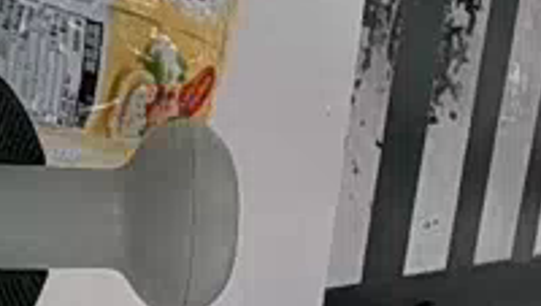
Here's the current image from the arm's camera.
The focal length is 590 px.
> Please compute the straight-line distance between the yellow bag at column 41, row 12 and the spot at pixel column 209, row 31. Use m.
About 0.106 metres, straight-line.
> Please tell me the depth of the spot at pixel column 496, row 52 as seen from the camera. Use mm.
The depth is 2787 millimetres.
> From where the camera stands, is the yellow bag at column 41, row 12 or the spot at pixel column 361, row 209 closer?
The yellow bag at column 41, row 12 is nearer.
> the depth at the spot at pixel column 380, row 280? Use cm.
Maybe 223.8 centimetres.
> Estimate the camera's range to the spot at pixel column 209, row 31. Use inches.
It's about 13.9 inches away.
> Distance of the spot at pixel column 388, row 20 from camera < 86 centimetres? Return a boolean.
false
